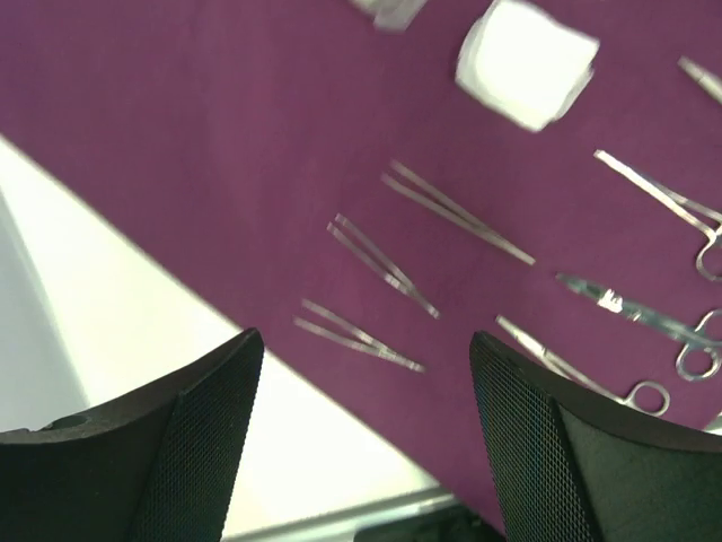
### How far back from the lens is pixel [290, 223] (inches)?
Around 12.2in.

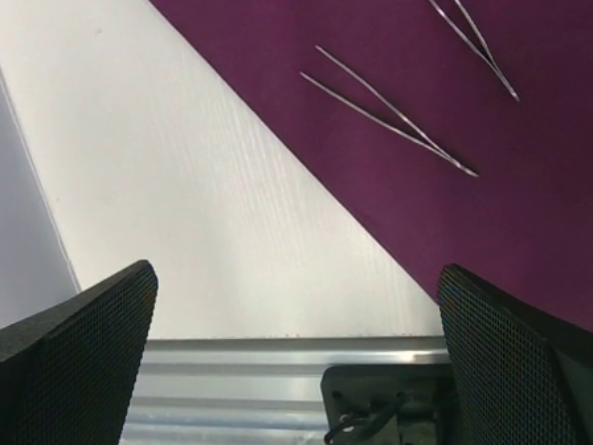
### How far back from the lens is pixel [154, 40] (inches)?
Around 10.6in.

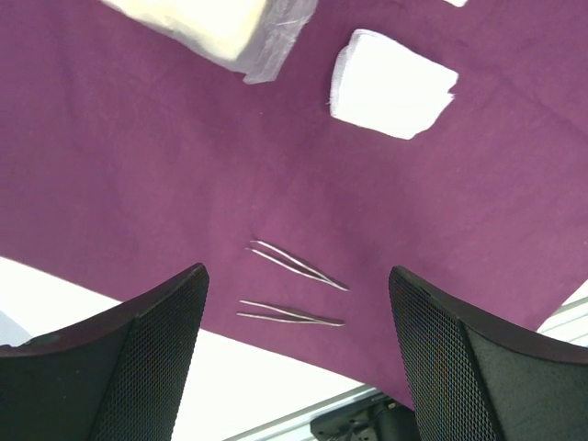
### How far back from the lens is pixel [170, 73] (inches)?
Around 9.2in.

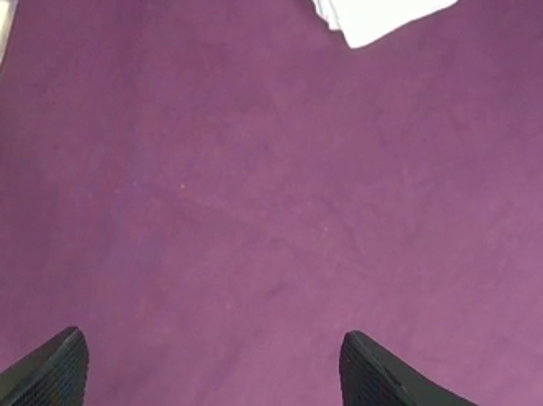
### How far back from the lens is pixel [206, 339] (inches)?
Around 11.0in.

